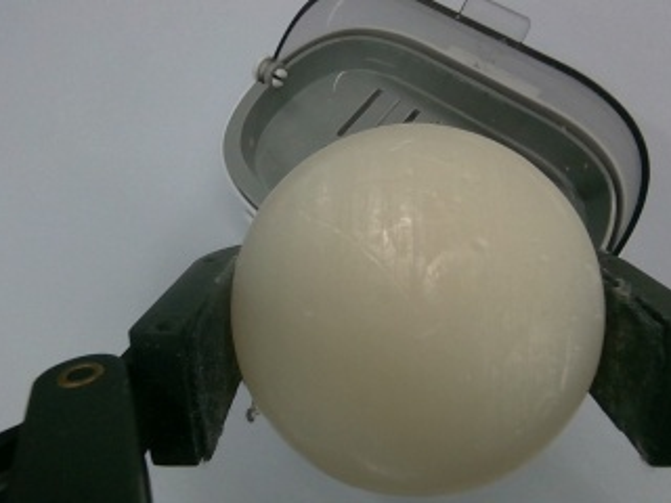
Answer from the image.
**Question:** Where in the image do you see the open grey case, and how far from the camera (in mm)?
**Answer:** 428,95, 162 millimeters

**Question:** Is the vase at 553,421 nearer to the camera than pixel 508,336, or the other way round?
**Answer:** I can't see the vase here.

